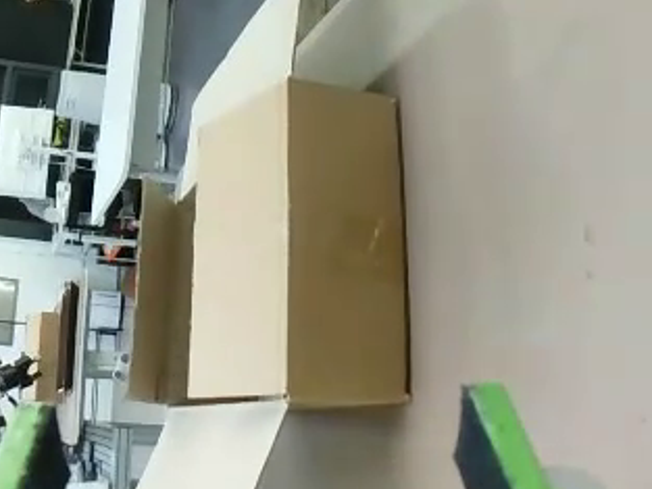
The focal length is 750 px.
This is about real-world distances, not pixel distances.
- I want to know how far the spot at <392, 440> is from the spot at <430, 410>. Roughly is fine. Say it as you would aloud.
- Sixty millimetres.
- Between the spot at <259, 467> and the box at <298, 244>, how far is it? Roughly is fine. Say it as you would aloud.
- One hundred sixty-four millimetres.
- Compute the depth of the box at <298, 244> in camera coordinates. Roughly is fine. Say it as you would aloud.
- Five hundred forty-five millimetres.
- From this vantage point, how far off is the spot at <392, 440>? Roughly is fine. Say it as you would aloud.
- Five hundred eighty-two millimetres.
- Compute the depth of the spot at <430, 410> in camera coordinates. Roughly is fine. Say it as you would aloud.
- Five hundred thirty-seven millimetres.
- The spot at <259, 467> — depth? Roughly is fine. Say it as you would aloud.
- Five hundred twenty-seven millimetres.
